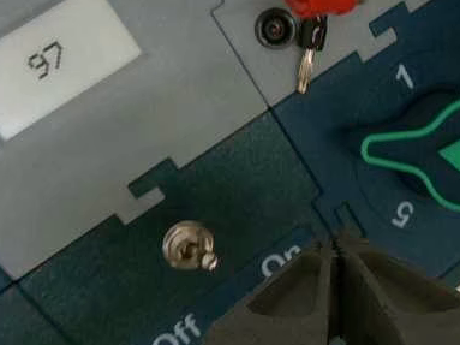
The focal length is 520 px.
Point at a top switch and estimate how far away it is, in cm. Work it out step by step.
Location: (189, 247)
Edges: (162, 244), (214, 246)
Apparent size = √((214 − 162)² + (246 − 244)²) = 52 px
Actual size ≈ 1.8 cm
Depth = focal length × actual size / apparent size = 520 × 1.8 / 52 = 18.0 cm
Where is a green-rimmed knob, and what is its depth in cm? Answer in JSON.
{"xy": [448, 152], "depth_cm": 18.4}
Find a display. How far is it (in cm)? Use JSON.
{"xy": [45, 63], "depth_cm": 15.7}
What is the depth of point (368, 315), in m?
0.101
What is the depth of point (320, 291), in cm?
9.8
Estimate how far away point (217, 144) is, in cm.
17.9
